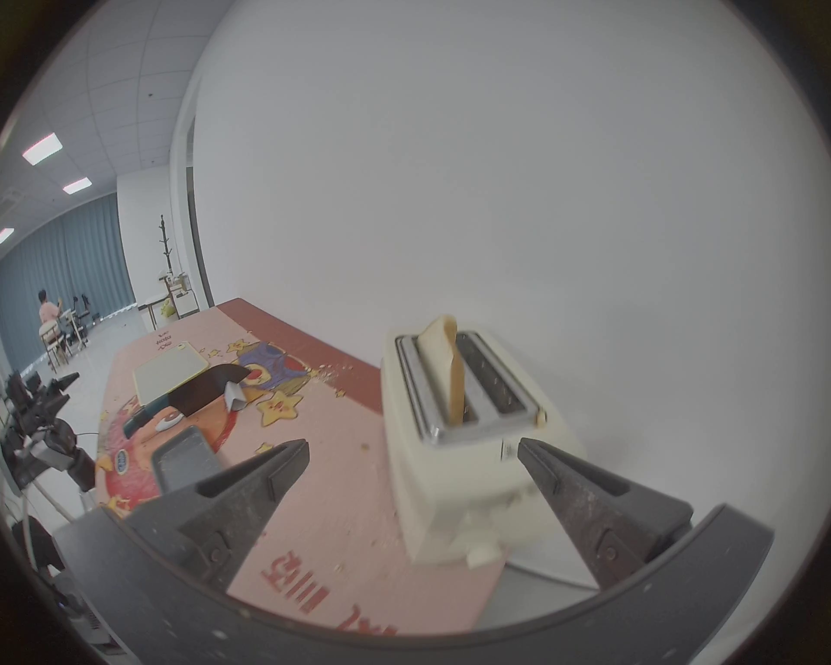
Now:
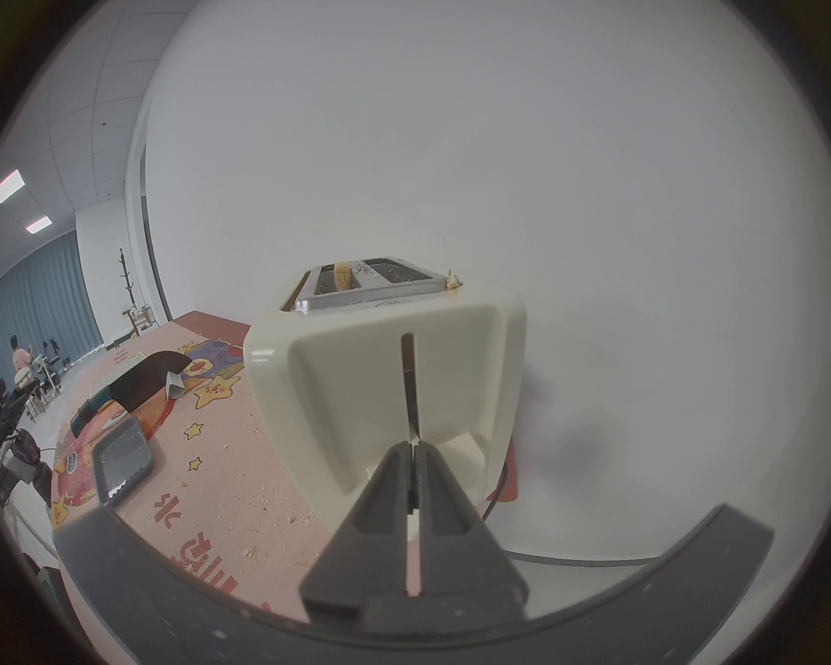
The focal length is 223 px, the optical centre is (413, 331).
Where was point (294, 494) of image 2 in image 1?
[372, 522]
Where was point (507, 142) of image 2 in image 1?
[600, 249]
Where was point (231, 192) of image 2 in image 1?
[295, 203]
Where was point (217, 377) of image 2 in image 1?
[279, 392]
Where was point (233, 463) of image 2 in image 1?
[312, 490]
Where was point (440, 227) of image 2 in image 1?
[520, 310]
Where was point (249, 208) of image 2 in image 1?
[315, 226]
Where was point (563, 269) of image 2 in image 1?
[614, 368]
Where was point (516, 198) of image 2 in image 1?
[594, 303]
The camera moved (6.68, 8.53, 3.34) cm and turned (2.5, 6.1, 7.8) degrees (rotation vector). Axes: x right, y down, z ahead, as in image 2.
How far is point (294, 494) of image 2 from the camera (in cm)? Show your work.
Match in image 1: (372, 522)
Lens distortion: too large to triangulate
Estimated depth ≈ 15.1 cm
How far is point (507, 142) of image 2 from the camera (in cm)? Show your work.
Match in image 1: (600, 249)
Lens distortion: too large to triangulate
Estimated depth ≈ 16.8 cm
